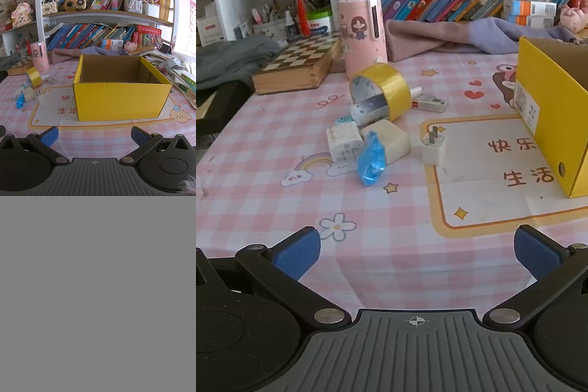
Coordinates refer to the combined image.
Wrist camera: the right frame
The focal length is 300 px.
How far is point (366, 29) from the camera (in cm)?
51.4
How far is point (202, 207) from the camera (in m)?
0.321
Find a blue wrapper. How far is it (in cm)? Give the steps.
Location: (371, 159)
Endpoints: (362, 182), (380, 142)
Size in the image = sqrt((380 - 362)^2 + (182 - 142)^2) = 44 px
Real size ≈ 5.2 cm
Distance from the camera = focal length * real size / size in the image = 300 * 5.2 / 44 = 35.5 cm
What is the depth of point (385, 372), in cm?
4.4
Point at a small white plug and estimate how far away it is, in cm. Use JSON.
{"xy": [432, 149], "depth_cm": 35.7}
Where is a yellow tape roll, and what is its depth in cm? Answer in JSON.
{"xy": [385, 89], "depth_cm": 39.7}
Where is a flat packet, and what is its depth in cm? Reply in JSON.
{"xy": [429, 103], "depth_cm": 46.7}
